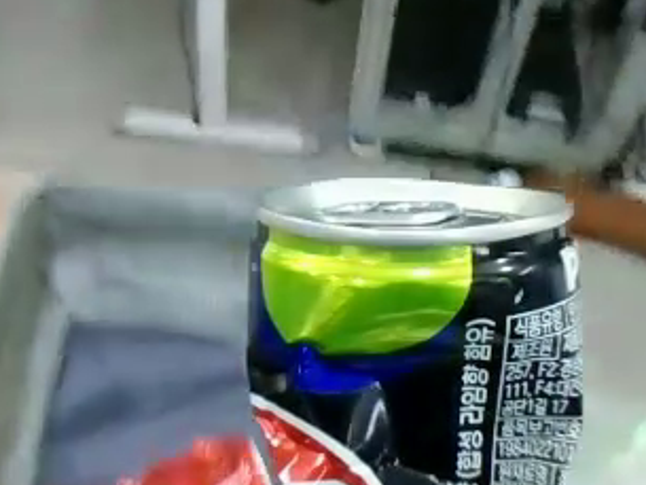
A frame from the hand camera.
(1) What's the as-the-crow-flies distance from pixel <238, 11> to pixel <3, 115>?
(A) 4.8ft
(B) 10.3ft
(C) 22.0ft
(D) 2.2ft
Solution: D
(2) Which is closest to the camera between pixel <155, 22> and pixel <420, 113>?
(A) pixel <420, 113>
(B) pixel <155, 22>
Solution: A
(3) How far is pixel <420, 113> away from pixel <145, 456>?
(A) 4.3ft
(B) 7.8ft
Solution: A
